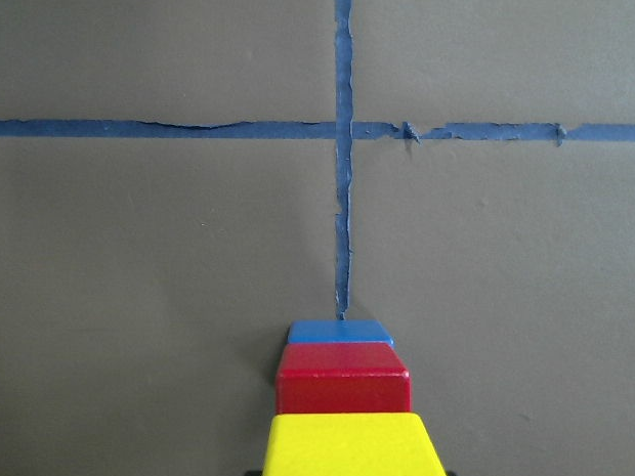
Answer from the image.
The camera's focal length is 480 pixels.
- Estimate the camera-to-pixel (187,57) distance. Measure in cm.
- 27.0cm
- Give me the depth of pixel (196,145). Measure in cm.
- 27.0cm
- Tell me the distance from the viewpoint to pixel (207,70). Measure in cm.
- 27.0cm
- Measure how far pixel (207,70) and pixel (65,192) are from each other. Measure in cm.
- 10.6cm
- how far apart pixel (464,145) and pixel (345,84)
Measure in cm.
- 7.7cm
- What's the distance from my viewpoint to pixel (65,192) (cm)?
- 26.8cm
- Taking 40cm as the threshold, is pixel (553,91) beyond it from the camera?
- no
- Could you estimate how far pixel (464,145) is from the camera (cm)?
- 27.5cm
